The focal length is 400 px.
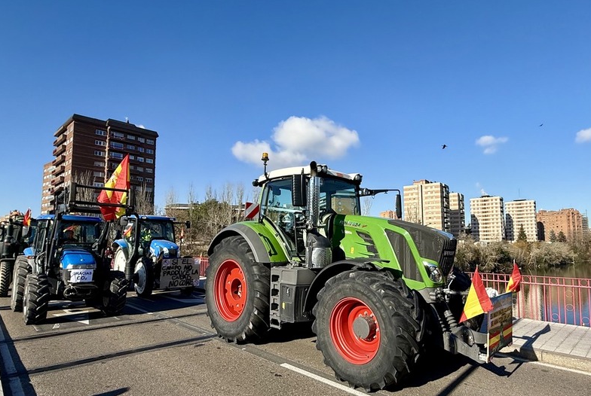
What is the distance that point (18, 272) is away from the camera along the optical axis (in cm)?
898

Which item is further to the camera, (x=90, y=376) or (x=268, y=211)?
(x=268, y=211)

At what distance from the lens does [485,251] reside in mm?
32594

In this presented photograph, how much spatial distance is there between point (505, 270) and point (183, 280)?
94.2 feet

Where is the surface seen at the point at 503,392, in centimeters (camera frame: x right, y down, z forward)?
(223, 209, 417)

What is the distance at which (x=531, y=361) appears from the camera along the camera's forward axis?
17.5ft

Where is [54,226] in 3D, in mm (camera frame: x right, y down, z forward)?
(-4872, 591, 8291)

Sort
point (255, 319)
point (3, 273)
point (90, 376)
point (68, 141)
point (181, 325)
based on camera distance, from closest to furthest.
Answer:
point (90, 376) < point (255, 319) < point (181, 325) < point (3, 273) < point (68, 141)

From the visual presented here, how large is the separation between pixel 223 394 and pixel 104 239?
21.2ft

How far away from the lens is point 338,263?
4694 millimetres

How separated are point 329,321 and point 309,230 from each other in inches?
50.1

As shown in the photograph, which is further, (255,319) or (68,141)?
(68,141)

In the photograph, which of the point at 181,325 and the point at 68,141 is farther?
the point at 68,141

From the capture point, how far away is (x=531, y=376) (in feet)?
15.4

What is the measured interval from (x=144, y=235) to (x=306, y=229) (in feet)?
29.3

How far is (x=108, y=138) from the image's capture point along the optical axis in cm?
7395

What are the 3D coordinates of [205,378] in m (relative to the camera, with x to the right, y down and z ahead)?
(-1.03, 2.09, 4.66)

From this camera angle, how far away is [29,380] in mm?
4768

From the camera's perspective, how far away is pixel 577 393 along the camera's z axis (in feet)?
13.6

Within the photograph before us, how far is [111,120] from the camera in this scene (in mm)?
74881

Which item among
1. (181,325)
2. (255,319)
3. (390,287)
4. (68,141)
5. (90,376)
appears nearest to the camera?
(390,287)

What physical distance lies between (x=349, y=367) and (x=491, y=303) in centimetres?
165

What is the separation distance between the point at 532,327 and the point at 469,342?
365 centimetres
